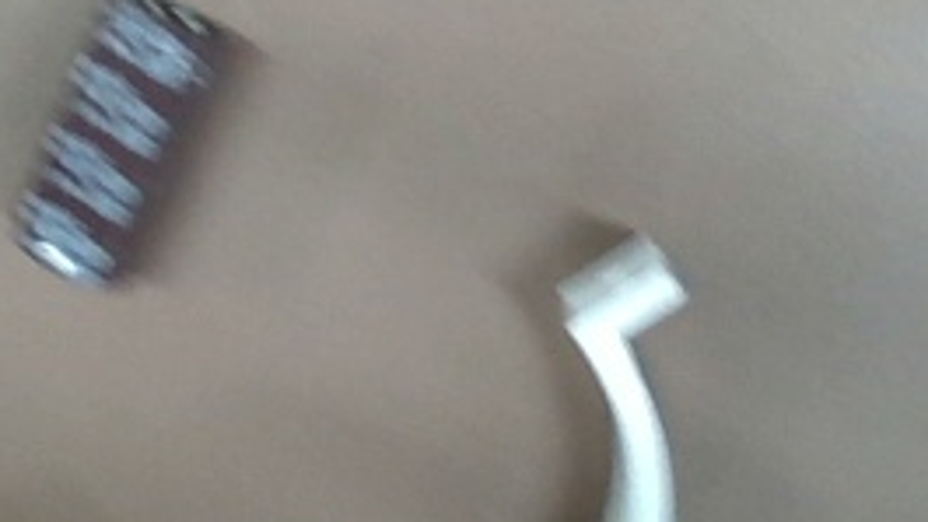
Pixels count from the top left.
> narrower than 2 inches, the dark brown electrolytic capacitor at pixel [152, 61]? Yes or no?
yes
> Okay, and how long is the dark brown electrolytic capacitor at pixel [152, 61]? Reply in plain English.
That's around 2.5 inches.
> How far does the camera sit from the dark brown electrolytic capacitor at pixel [152, 61]? Reply in plain English.
Estimated at 11.1 inches.
